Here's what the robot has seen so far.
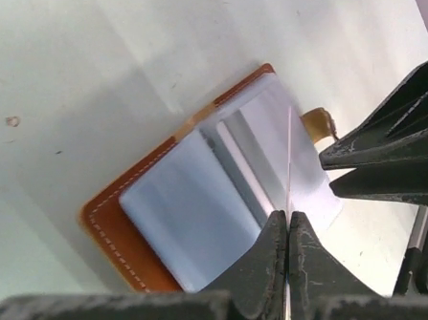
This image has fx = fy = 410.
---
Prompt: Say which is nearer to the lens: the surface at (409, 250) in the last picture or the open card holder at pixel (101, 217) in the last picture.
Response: open card holder at pixel (101, 217) in the last picture

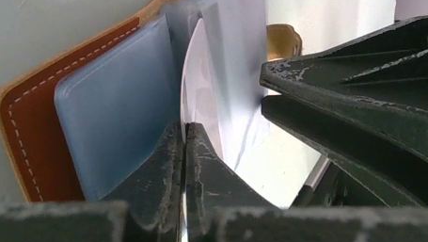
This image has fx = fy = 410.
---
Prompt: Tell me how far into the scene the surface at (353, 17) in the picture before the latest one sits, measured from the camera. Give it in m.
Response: 0.365

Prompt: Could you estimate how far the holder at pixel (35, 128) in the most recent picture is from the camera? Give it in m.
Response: 0.105

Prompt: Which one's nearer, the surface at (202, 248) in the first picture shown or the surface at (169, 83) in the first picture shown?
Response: surface at (202, 248) in the first picture shown

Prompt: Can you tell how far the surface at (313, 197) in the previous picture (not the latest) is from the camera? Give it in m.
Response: 0.238

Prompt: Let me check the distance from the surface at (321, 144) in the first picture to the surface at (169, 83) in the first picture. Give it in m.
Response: 0.126

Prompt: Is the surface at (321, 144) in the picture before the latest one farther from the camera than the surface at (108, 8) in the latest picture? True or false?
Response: True

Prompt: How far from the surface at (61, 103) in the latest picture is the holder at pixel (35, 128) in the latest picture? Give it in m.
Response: 0.010

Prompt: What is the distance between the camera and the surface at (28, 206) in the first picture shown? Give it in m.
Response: 0.152

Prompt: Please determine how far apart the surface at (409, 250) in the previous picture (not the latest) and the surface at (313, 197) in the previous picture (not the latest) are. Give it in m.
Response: 0.172

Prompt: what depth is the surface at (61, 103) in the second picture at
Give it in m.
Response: 0.104

